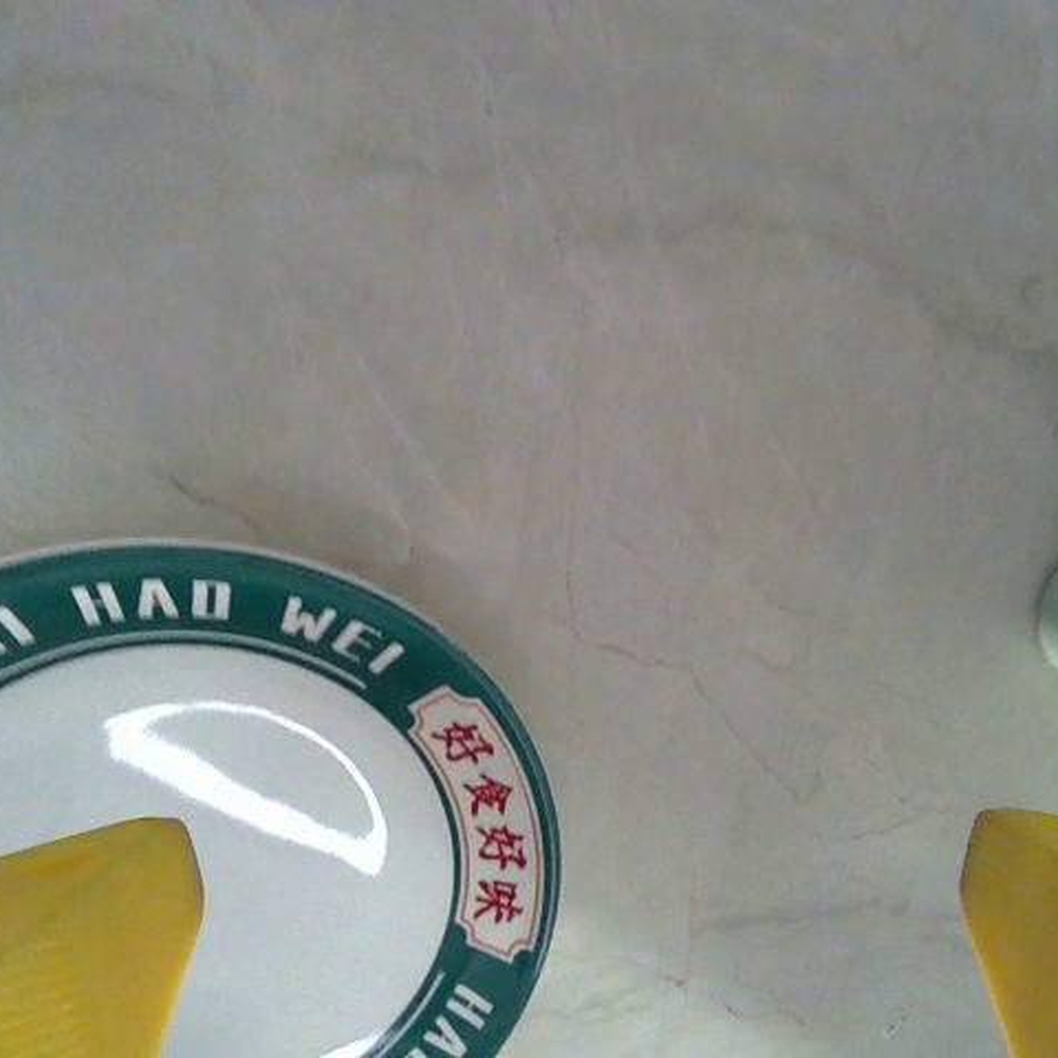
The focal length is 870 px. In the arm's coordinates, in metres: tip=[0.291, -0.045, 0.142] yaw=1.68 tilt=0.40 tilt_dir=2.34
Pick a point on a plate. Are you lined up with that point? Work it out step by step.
Plate: pixel (254, 695)
Where the gripper would land: (409, 578)
Offset right in the image ≈ -0.037 m
Offset up in the image ≈ -0.022 m
Image right, in the arm's axes = (cos(yaw), sin(yaw)) = (cos(1.68), sin(1.68)) = (-0.109, 0.994)
Image up, in the arm's axes = (-sin(yaw), cos(yaw)) = (-0.994, -0.109)
Move = offset right * image right + offset up * image up = -0.037 * (-0.109, 0.994) + (-0.022) * (-0.994, -0.109) = (0.026, -0.034) m
Goal = tip + move = (0.291, -0.045) + (0.026, -0.034) = (0.317, -0.079) m
Length of the move = sqrt(0.026^2 + (-0.034)^2) = 0.043 m
Lined up (within 0.02 m)? 0.043 >= 0.02, so no
